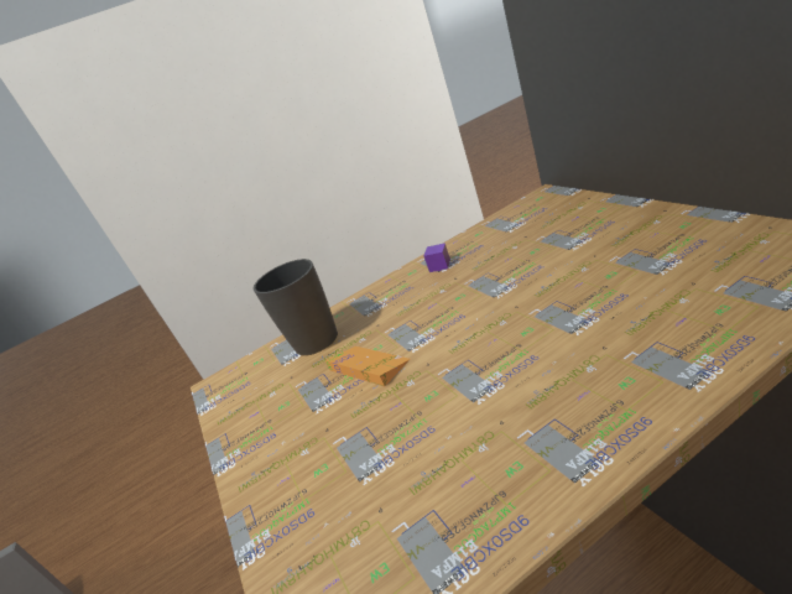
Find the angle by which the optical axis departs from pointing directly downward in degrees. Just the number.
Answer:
63
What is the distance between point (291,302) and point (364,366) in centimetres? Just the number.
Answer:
14.4
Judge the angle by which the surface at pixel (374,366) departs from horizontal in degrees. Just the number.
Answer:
17
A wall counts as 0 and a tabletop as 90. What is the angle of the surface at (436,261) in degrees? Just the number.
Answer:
0
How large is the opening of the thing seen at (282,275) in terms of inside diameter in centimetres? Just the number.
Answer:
8.8
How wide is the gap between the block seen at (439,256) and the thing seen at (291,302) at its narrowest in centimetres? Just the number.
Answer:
18.4
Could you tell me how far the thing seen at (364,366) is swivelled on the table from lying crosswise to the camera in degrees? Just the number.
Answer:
40
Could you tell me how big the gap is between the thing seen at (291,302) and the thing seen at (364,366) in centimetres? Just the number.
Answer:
4.7
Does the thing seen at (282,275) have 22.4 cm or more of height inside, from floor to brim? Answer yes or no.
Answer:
no
